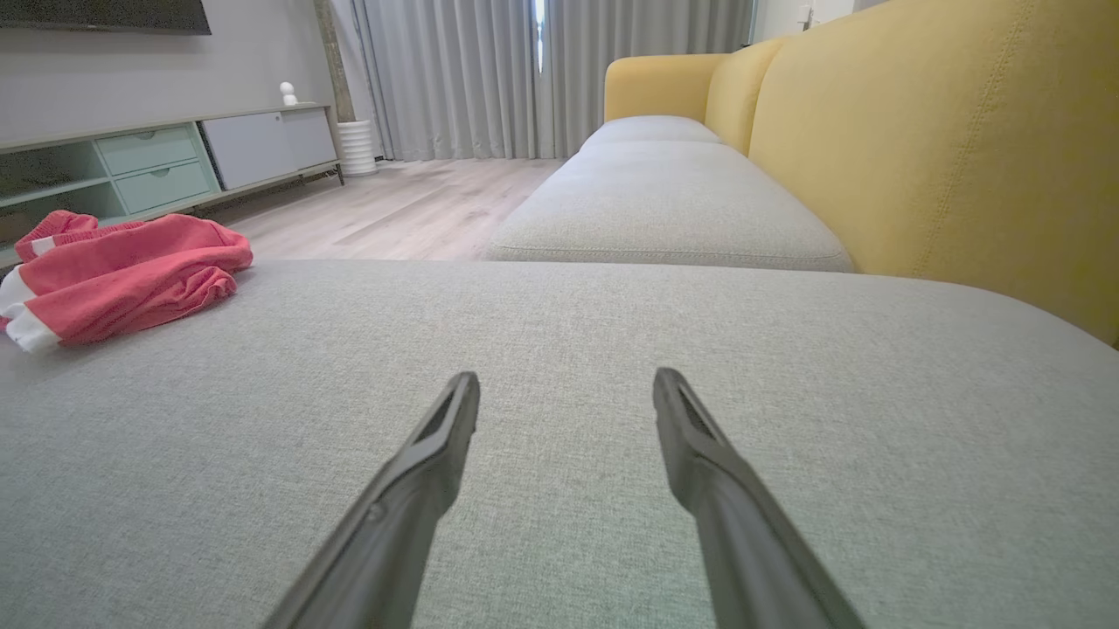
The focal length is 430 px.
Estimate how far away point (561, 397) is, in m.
0.252
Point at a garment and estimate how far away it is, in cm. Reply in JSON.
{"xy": [113, 276], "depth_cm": 33.5}
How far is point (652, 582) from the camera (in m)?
0.168
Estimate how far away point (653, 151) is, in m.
1.195
